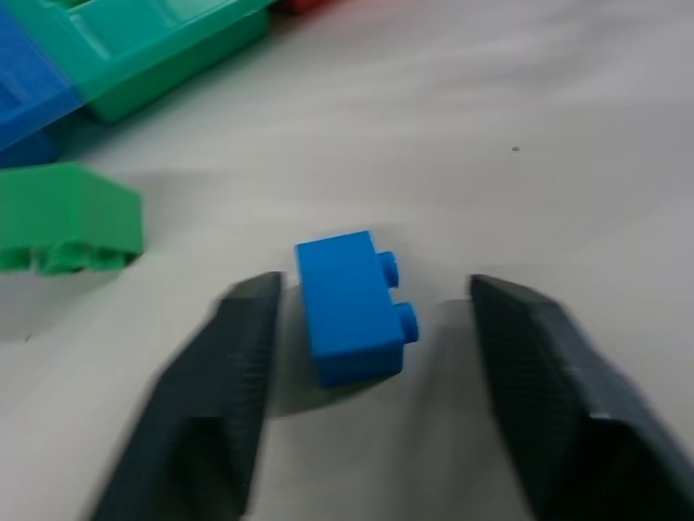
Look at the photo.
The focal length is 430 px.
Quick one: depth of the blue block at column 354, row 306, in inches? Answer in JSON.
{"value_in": 3.9}
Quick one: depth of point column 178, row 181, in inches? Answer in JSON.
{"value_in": 6.3}
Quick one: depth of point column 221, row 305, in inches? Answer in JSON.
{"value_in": 3.4}
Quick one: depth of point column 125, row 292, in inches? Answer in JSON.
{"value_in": 5.0}
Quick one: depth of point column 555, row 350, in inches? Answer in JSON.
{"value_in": 2.7}
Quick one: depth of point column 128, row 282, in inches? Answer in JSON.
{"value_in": 5.0}
